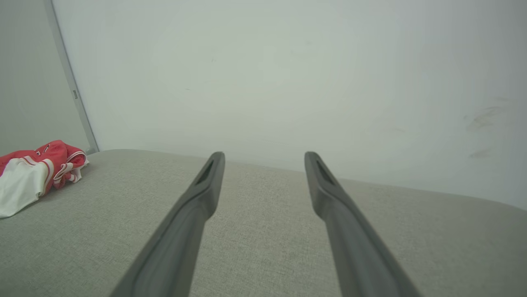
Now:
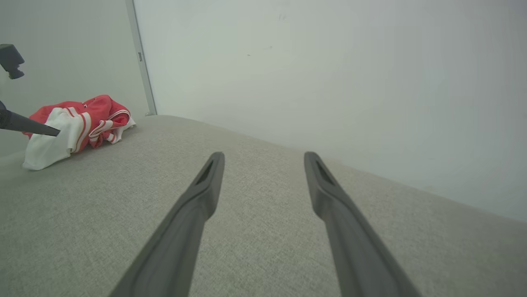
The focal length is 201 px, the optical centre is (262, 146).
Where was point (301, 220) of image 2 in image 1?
[239, 206]
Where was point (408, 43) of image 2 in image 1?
[301, 76]
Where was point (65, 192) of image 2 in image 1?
[50, 226]
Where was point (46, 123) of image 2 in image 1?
[4, 174]
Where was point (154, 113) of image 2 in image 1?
[96, 149]
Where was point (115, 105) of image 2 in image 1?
[69, 148]
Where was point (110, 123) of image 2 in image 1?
[71, 165]
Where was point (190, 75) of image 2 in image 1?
[132, 109]
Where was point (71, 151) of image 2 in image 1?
[39, 194]
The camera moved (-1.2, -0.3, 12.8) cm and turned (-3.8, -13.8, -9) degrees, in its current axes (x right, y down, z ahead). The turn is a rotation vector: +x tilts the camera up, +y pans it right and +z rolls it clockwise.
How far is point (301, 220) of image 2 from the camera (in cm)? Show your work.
Match in image 1: (239, 206)
Lens distortion: small
Corrected for the turn = (239, 206) rotated by (3.8, 13.8, 9) degrees = (280, 191)
Parallax in y = 191 − 220 = -29 px
Pixels from centre = 191 − 146 = 45 px
Depth = (focal length × move down − pixels from centre × move ahead) ÷ parallax = (201 × (-0.3) − 45 × 12.8) ÷ (-29) = (-60.3 − 576) ÷ (-29) = -636.3 ÷ (-29) = 21.9 cm
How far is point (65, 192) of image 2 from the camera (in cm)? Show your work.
Match in image 1: (50, 226)
Lens distortion: too large to triangulate
Depth by eye ≈ 25.1 cm
